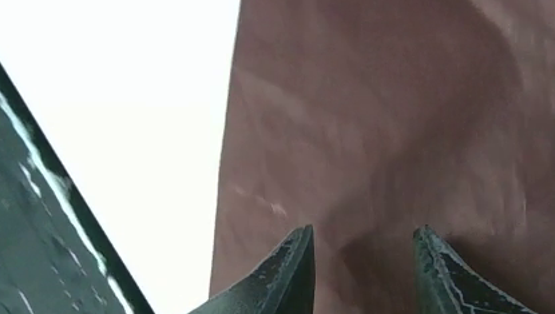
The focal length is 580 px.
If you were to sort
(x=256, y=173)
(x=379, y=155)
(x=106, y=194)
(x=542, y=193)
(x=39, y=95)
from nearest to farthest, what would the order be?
(x=542, y=193), (x=379, y=155), (x=256, y=173), (x=106, y=194), (x=39, y=95)

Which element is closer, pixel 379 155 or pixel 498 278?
pixel 498 278

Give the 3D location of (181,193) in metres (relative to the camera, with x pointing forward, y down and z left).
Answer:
(0.205, 0.013, 0.032)

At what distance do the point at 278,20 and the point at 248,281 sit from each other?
4.30 inches

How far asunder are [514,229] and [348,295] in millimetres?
53

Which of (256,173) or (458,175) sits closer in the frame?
(458,175)

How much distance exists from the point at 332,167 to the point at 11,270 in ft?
0.453

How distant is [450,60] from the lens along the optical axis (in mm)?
162

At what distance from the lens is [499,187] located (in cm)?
15.2

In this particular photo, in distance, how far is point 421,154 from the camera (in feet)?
0.534

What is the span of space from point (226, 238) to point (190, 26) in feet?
0.248

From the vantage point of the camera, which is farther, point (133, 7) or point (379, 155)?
point (133, 7)

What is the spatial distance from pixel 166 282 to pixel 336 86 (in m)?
0.089

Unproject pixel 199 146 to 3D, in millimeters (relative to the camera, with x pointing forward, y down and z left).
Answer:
(203, -3, 25)

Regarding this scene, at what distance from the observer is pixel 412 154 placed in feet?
0.540

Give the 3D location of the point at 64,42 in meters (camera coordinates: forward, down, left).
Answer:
(0.240, -0.044, 0.081)

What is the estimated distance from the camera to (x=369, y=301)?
0.547ft

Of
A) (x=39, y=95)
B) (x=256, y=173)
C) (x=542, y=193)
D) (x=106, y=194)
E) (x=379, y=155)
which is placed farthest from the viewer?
(x=39, y=95)

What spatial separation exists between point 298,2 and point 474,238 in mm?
93

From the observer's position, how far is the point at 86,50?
234 mm

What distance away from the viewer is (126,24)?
0.225 metres

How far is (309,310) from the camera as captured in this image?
0.441 ft

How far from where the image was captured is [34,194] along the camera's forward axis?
0.237m
